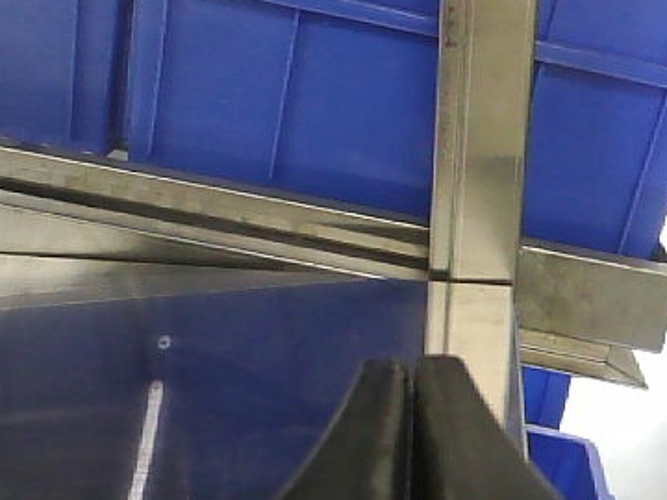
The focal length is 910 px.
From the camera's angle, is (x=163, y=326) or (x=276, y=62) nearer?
(x=163, y=326)

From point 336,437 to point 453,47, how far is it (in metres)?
0.540

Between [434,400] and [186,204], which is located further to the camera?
[186,204]

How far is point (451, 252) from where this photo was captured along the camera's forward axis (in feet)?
2.157

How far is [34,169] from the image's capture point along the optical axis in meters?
0.724

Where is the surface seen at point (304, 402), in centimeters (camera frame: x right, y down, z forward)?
(-1.5, 8.1, 49.3)

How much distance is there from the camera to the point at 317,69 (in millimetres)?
716

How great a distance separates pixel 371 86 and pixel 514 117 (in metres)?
0.143

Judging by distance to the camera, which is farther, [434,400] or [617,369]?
[617,369]

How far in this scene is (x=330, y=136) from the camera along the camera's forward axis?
2.412 ft

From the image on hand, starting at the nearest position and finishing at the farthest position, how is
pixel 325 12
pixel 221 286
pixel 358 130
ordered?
pixel 221 286 < pixel 325 12 < pixel 358 130

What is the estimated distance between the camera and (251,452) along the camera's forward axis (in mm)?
448

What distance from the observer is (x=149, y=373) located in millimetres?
524

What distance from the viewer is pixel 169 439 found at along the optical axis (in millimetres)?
460

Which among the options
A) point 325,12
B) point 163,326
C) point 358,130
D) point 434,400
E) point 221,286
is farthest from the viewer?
point 358,130

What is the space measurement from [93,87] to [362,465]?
0.750 metres

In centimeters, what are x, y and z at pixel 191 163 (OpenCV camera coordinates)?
(-11.6, -7.1, 76.1)

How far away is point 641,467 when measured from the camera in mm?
2003

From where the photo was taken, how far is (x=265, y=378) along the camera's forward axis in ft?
1.697

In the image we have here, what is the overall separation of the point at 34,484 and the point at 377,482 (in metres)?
0.377

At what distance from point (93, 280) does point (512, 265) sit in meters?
0.292

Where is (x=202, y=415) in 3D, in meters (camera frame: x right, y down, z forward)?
(-0.066, 0.085, 0.482)

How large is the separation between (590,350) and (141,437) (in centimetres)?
41.9
